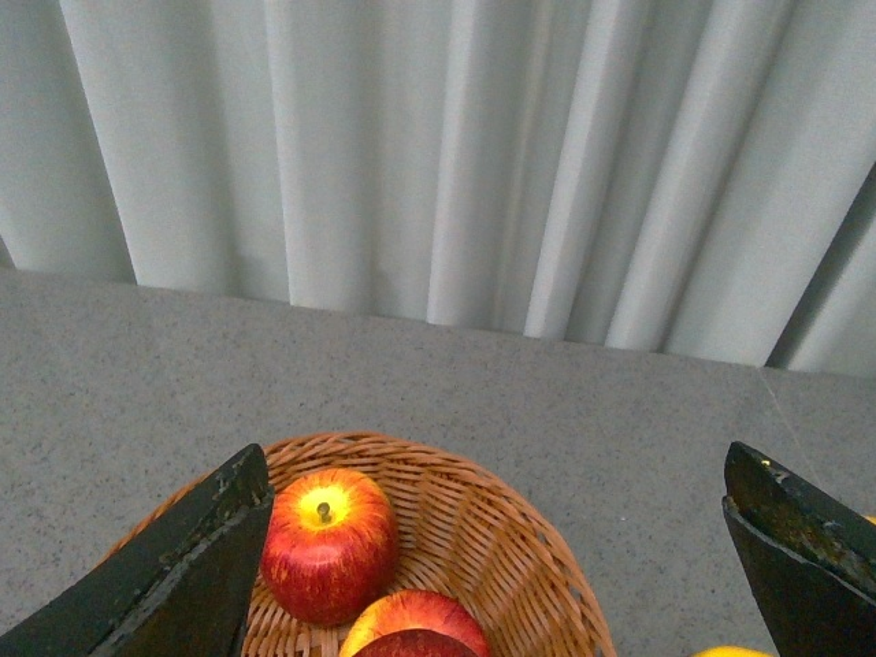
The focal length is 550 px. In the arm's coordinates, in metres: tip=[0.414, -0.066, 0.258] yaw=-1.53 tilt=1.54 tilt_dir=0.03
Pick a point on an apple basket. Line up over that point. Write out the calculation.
Apple basket: pixel (548, 576)
Going straight down, the gripper lands: below the image
Gap right in the image ≈ 0.064 m
Gap up in the image ≈ 0.090 m
Image right, in the arm's axes = (cos(yaw), sin(yaw)) = (cos(-1.53), sin(-1.53)) = (0.041, -0.999)
Image up, in the arm's axes = (-sin(yaw), cos(yaw)) = (0.999, 0.041)
Move = gap right × image right + gap up × image up = 0.064 × (0.041, -0.999) + 0.090 × (0.999, 0.041) = (0.093, -0.060) m
Goal = tip + move = (0.414, -0.066) + (0.093, -0.060) = (0.507, -0.126) m
Distance to move = √(0.093² + (-0.060)²) = 0.111 m
Lined up before the move (within 0.02 m)? 0.111 ≥ 0.02, so no
